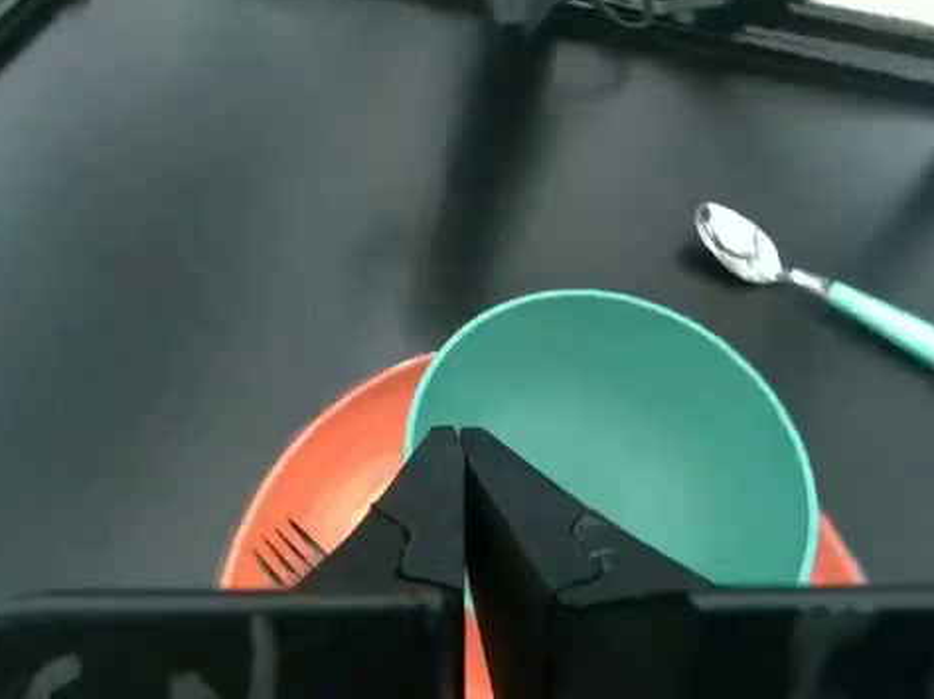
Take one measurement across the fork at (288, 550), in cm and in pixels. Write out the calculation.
Physical span ≈ 2.4 cm
Edges: (266, 573), (306, 533)
Apparent span = √((306 - 266)² + (573 - 533)²) = 57 px
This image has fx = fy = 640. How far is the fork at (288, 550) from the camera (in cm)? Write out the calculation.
Distance = focal length · physical span / apparent span = 640 · 2.4 / 57 = 26.9 cm
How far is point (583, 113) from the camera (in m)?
0.474
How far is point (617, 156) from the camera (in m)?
0.451
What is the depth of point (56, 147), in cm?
43.8
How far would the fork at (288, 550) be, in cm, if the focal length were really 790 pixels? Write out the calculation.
Distance = focal length · physical span / apparent span = 790 · 2.4 / 57 = 33.3 cm
